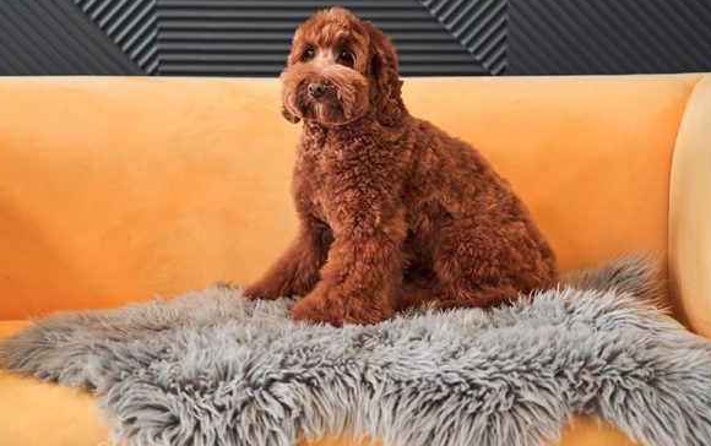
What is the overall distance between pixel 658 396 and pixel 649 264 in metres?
0.73

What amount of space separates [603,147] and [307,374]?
3.84 ft

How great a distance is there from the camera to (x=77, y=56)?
102 inches

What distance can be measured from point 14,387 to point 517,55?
6.31 ft

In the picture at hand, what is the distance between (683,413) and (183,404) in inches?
33.8

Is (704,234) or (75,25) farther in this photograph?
(75,25)

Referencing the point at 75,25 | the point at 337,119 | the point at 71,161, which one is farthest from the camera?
the point at 75,25

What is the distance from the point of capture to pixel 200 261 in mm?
2132

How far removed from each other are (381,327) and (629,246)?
34.6 inches

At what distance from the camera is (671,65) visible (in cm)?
263

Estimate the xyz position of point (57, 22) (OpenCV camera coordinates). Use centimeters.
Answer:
(-100, -67, 256)

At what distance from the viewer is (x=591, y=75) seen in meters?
2.48

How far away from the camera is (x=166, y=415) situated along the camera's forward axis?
1.29m

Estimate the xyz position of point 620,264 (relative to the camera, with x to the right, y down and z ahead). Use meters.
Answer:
(0.70, 0.11, 2.01)

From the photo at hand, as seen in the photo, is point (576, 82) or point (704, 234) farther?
point (576, 82)

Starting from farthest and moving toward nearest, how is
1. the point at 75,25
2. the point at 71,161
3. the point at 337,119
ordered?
the point at 75,25, the point at 71,161, the point at 337,119

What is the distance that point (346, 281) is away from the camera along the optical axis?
1.70m

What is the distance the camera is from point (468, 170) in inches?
73.2

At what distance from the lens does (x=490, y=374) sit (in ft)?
4.44

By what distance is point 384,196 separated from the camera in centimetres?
174

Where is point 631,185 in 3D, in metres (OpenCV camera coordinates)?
(0.76, -0.10, 2.10)

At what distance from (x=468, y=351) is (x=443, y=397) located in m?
0.12

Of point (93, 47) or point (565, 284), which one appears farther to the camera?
point (93, 47)
